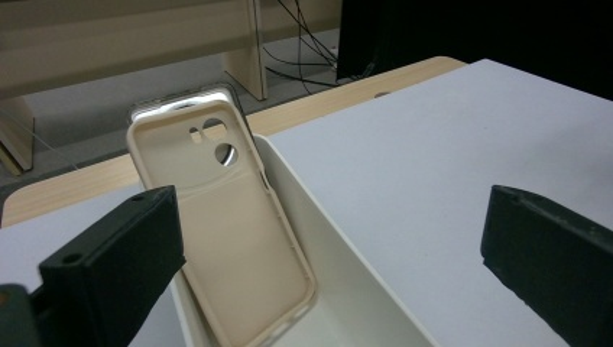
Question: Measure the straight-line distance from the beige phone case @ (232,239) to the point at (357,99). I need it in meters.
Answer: 0.388 m.

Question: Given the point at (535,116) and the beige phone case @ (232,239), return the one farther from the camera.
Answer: The point at (535,116).

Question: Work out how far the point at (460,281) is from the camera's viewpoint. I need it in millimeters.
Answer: 257 mm.

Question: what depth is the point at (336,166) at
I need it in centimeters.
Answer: 37.0 cm.

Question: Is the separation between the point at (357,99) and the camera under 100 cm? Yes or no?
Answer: Yes.

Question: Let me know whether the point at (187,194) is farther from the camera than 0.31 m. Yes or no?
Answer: No.

